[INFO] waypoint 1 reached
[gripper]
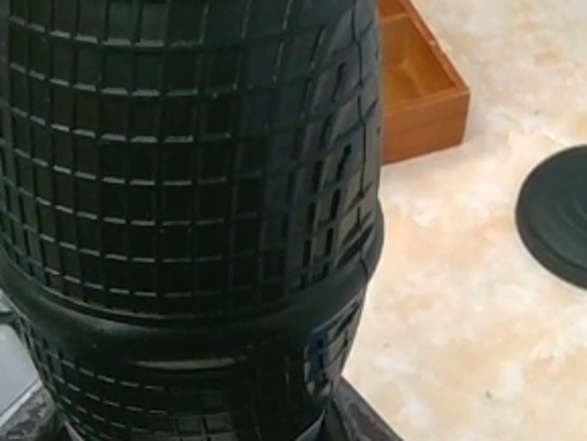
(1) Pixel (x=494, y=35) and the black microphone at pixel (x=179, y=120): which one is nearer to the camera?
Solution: black microphone at pixel (x=179, y=120)
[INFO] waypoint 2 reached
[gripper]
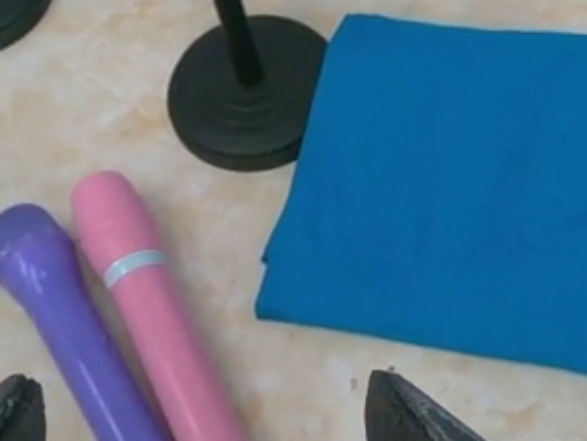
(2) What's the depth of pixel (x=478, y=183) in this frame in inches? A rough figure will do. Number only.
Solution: 20
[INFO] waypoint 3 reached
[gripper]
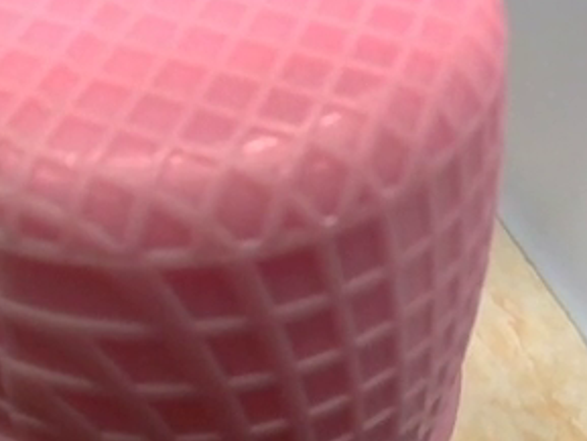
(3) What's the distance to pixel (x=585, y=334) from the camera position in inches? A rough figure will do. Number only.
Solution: 28
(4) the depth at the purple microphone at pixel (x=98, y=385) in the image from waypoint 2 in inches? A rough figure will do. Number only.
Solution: 18
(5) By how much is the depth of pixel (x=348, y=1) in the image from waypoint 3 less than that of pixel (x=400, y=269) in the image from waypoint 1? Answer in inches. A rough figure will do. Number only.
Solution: 20
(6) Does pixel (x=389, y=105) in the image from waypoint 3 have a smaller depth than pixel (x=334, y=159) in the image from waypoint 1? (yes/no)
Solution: yes
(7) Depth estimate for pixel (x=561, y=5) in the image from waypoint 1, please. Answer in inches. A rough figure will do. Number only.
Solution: 28
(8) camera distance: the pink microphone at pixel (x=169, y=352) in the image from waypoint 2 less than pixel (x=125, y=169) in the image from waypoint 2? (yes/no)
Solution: yes
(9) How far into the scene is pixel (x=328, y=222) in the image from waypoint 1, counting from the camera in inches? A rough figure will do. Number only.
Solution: 3
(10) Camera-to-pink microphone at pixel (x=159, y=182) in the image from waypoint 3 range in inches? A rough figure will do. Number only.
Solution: 2
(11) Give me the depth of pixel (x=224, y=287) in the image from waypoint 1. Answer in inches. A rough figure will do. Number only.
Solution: 3
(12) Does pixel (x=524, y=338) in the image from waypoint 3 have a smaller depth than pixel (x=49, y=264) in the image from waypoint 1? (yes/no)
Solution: no
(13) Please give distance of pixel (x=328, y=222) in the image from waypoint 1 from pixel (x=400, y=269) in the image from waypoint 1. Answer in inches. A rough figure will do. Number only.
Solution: 19
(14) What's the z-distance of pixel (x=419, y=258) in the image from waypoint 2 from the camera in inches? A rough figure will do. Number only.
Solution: 19
